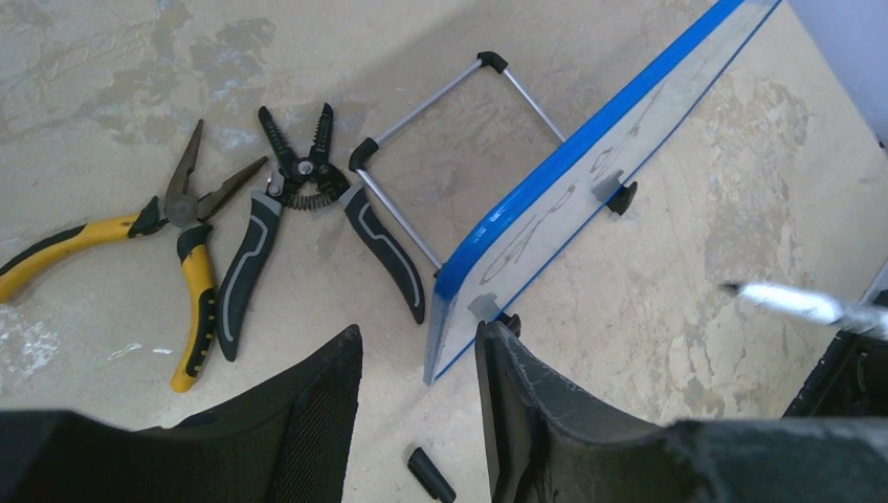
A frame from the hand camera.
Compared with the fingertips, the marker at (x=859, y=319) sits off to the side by 15 cm to the right.
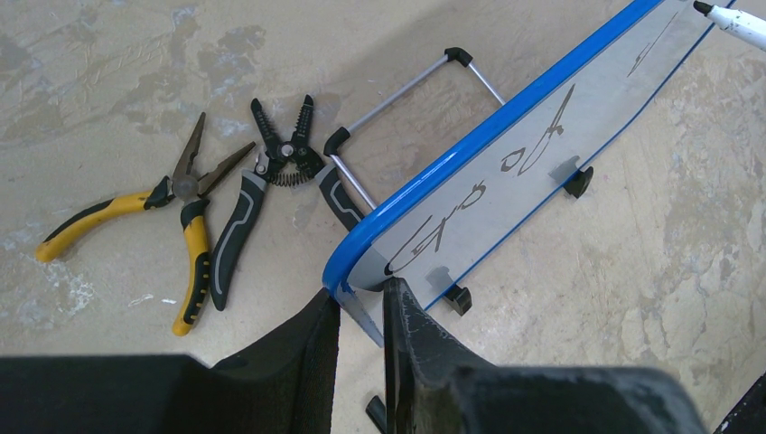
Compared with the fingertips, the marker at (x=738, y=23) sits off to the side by 15 cm to the right.
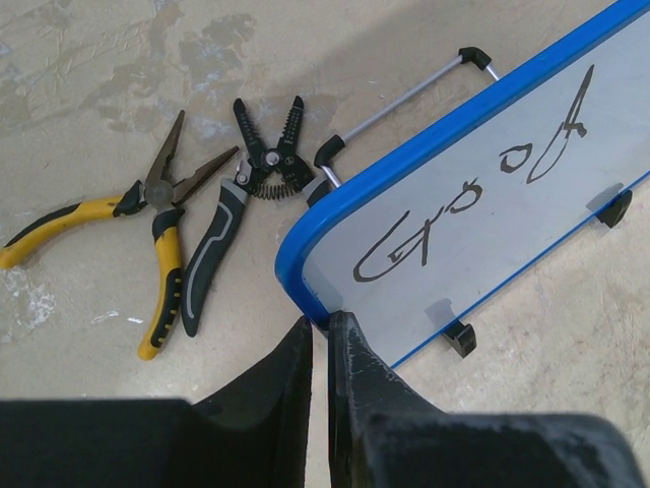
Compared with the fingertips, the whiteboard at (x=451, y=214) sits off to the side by 4 cm to the right.
